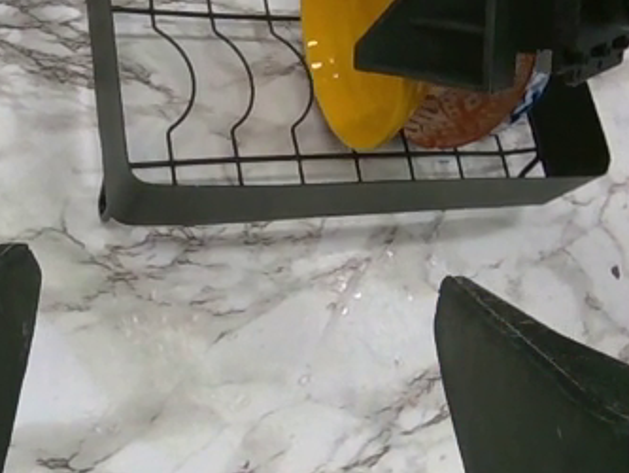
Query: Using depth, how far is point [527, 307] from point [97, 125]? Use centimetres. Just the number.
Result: 28.0
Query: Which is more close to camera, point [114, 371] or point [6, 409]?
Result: point [6, 409]
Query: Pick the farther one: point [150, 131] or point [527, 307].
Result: point [527, 307]
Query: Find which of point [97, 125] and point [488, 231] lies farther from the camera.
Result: point [488, 231]
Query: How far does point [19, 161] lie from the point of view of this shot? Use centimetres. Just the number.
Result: 36.2
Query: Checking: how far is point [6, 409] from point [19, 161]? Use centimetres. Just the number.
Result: 25.8
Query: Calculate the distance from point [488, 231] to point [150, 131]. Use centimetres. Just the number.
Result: 22.0
